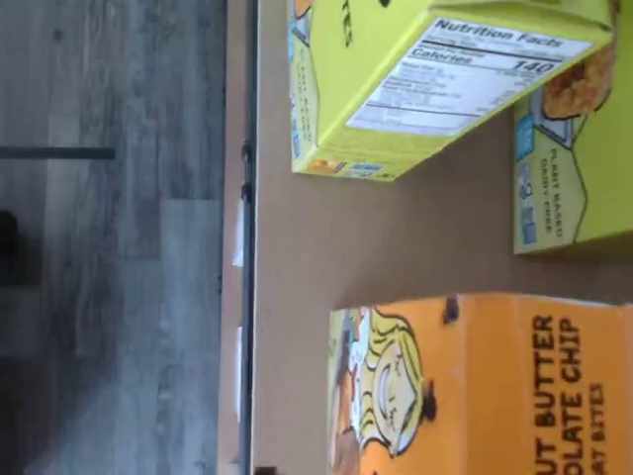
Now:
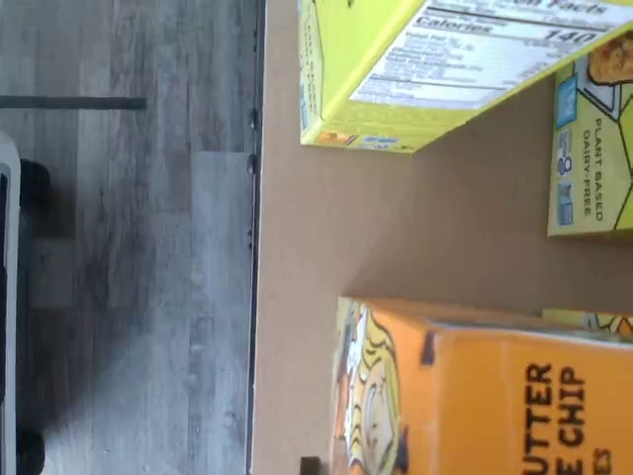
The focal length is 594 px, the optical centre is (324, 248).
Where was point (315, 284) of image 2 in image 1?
[307, 300]
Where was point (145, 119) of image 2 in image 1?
[115, 168]
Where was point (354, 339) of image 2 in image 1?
[356, 339]
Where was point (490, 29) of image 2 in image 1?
[470, 60]
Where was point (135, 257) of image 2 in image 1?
[102, 305]
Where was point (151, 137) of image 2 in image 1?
[121, 185]
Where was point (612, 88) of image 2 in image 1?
[564, 122]
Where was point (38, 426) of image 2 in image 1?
out of view
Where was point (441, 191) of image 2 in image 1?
[419, 215]
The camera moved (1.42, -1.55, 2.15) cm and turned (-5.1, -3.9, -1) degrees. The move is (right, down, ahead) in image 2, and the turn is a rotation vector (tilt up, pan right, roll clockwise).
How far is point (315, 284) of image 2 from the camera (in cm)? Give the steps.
Same point in image 1: (307, 300)
Lens distortion: small
Corrected for the turn = (307, 300) rotated by (5.1, 3.9, 1) degrees = (347, 247)
Shift in y = 247 - 284 = -37 px
Pixels from centre = 247 - 248 = -1 px
Depth = (focal length * move down - pixels from centre * move ahead) / shift = (594 * (-1.55) - (-1) * 2.15) / (-37) = (-920.7 - (-2.15)) / (-37) = -918.55 / (-37) = 24.8 cm
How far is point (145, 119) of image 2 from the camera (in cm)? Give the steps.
Same point in image 1: (115, 168)
Lens distortion: small
Corrected for the turn = (115, 168) rotated by (5.1, 3.9, 1) degrees = (158, 112)
Shift in x = 158 - 145 = 13 px
Pixels from centre = 158 - 324 = -166 px
Depth = (focal length * move right - pixels from centre * move ahead) / shift = (594 * 1.42 - (-166) * 2.15) / 13 = (843.48 - (-356.9)) / 13 = 1200.38 / 13 = 92.3 cm
